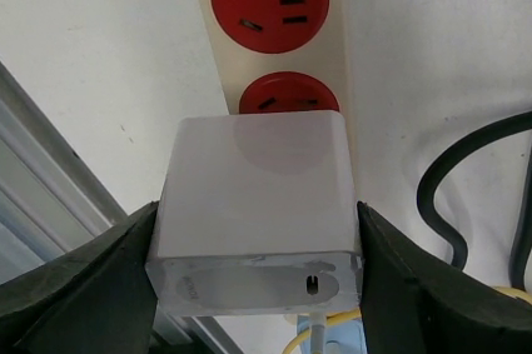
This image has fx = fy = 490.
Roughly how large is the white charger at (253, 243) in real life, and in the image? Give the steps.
Actual size ≈ 6.0 cm
Edges: (250, 115), (255, 313)
Apparent size = √((255 - 250)² + (313 - 115)²) = 198 px
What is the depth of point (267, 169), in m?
0.142
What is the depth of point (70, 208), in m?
0.278
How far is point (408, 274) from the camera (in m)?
0.090
